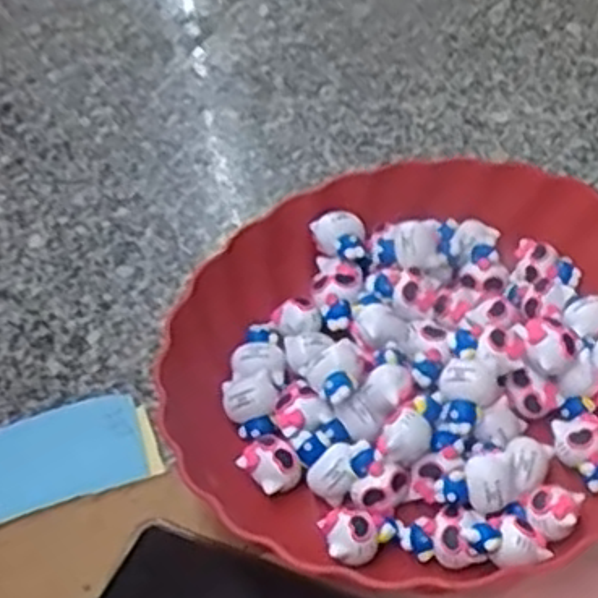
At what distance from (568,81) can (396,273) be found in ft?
0.712

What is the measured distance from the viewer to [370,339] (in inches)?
17.32

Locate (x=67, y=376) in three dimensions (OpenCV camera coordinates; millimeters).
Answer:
(-117, 41, 504)

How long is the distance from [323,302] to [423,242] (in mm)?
59

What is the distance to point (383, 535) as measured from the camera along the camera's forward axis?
393 millimetres

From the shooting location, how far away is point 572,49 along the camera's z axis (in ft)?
2.029

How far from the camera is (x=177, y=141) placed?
61.3 cm

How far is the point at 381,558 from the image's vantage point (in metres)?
0.392

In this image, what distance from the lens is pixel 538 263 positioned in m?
0.474

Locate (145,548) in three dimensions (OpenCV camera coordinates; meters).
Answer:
(-0.066, 0.109, 0.419)

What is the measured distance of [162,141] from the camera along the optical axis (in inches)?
24.14

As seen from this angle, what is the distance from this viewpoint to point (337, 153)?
59.4cm

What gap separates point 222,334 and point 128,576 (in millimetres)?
122

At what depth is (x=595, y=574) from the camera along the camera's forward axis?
38.3 cm

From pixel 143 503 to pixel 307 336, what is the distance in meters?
0.111

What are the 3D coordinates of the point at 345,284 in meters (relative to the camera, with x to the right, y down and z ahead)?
(0.024, -0.007, 0.473)

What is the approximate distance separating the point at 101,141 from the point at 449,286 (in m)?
0.259

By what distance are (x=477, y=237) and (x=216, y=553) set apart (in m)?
0.203

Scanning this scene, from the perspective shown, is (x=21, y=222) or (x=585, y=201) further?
(x=21, y=222)
